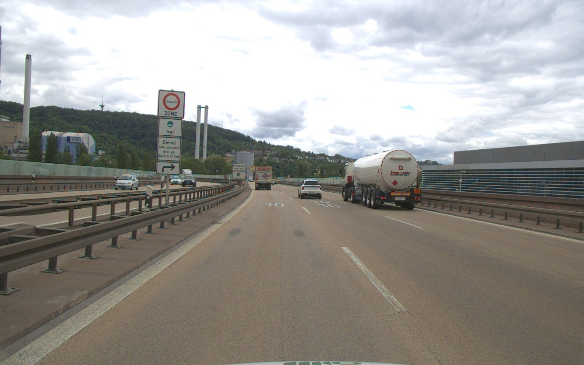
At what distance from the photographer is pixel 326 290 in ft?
23.4

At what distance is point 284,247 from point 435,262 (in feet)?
11.8

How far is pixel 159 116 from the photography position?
51.9 feet

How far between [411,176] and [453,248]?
1582 centimetres

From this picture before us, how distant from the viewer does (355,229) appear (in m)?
16.5

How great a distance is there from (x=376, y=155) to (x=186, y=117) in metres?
18.3

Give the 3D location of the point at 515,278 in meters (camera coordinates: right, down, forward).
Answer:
(3.67, 1.59, 8.22)

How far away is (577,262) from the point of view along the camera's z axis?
1020 cm

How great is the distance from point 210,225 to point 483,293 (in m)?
11.6

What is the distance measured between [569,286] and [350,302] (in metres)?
3.79

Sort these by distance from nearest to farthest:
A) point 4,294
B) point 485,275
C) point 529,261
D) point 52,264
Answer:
point 4,294
point 52,264
point 485,275
point 529,261

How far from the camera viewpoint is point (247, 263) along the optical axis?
9.35 metres

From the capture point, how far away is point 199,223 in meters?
16.9

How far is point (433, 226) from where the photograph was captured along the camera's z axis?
18.5 m

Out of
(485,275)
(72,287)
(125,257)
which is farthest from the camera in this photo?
(125,257)

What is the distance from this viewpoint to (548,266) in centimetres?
957

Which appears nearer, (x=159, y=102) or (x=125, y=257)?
(x=125, y=257)

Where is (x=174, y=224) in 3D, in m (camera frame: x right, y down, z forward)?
(-3.82, 1.32, 15.31)

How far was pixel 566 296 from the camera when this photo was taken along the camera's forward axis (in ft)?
22.8

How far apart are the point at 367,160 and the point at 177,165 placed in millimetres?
19189

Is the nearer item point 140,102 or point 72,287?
point 72,287

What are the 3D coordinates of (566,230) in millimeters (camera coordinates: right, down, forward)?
(9253, 1656, 16843)

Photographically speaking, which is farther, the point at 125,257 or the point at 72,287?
the point at 125,257
